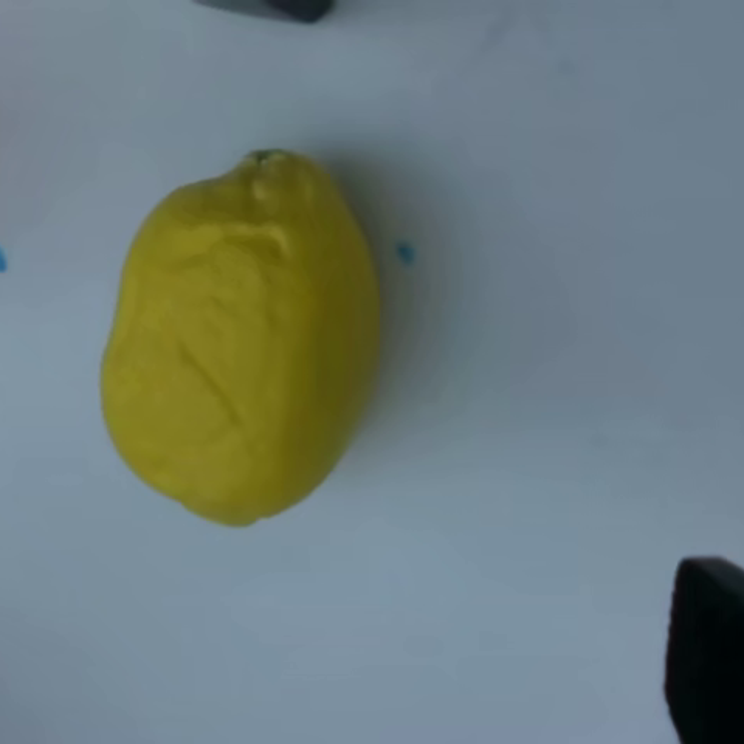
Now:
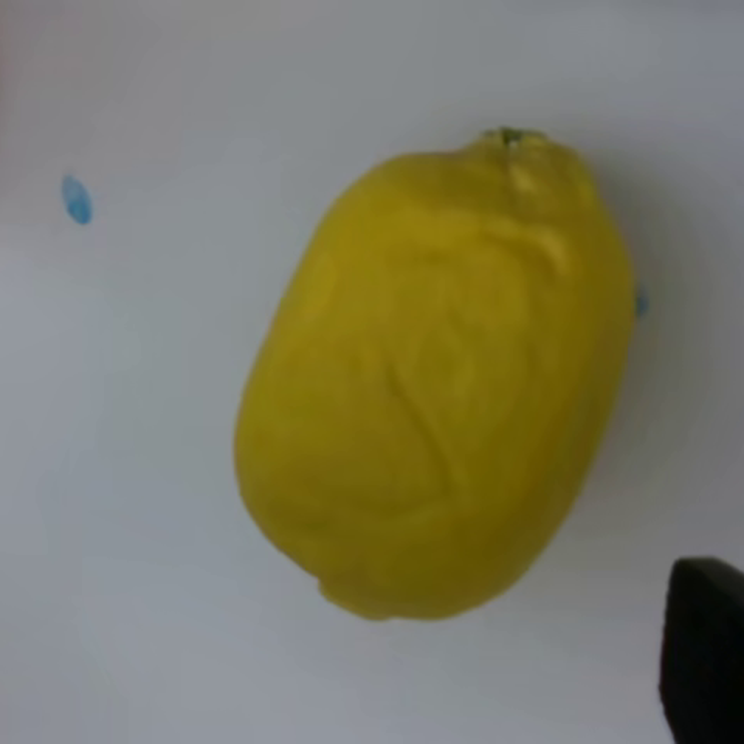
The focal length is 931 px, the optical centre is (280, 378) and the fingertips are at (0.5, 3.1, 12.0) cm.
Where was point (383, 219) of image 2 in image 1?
[165, 240]
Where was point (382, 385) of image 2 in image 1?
[178, 357]
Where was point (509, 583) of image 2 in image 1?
[321, 478]
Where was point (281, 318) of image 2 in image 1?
[118, 322]
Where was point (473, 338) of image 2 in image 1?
[229, 312]
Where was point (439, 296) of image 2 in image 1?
[201, 288]
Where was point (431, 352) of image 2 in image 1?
[204, 328]
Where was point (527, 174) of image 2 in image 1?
[263, 186]
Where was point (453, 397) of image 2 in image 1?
[224, 356]
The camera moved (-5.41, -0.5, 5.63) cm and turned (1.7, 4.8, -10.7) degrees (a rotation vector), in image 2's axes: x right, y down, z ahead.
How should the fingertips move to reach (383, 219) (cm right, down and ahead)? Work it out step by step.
Same point in image 1: (165, 240)
Lens distortion: small
Corrected for the turn = (165, 240) rotated by (-1.7, -4.8, 10.7) degrees = (111, 240)
Disparity in x = 111 - 383 = -272 px
Pixels from centre = 111 - 280 = -169 px
Depth = (focal length * move right - pixels from centre * move ahead) / disparity = (931 * (-5.41) - (-169) * 5.63) / (-272) = (-5036.71 - (-951.47)) / (-272) = -4085.24 / (-272) = 15.0 cm
Right of the camera = (x - centre x) * depth / focal length = (383 - 280) * 15.0 / 931 = 1.7 cm
Down from the camera = (y - centre y) * depth / focal length = (219 - 378) * 15.0 / 931 = -2.6 cm
Offset = (right, down, depth) - fingertips = (1.7, -2.6, 15.0) - (0.5, 3.1, 12.0) = (1.2, -5.7, 3.0) cm
Between the fingers? no
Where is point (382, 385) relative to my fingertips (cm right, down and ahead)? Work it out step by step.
Same point in image 1: (178, 357)
Lens distortion: small
Corrected for the turn = (178, 357) rotated by (-1.7, -4.8, 10.7) degrees = (102, 358)
Disparity in x = 102 - 382 = -280 px
Pixels from centre = 102 - 280 = -178 px
Depth = (focal length * move right - pixels from centre * move ahead) / disparity = (931 * (-5.41) - (-178) * 5.63) / (-280) = (-5036.71 - (-1002.14)) / (-280) = -4034.57 / (-280) = 14.4 cm
Right of the camera = (x - centre x) * depth / focal length = (382 - 280) * 14.4 / 931 = 1.6 cm
Down from the camera = (y - centre y) * depth / focal length = (385 - 378) * 14.4 / 931 = 0.1 cm
Offset = (right, down, depth) - fingertips = (1.6, 0.1, 14.4) - (0.5, 3.1, 12.0) = (1.1, -3.0, 2.4) cm
Between the fingers? no
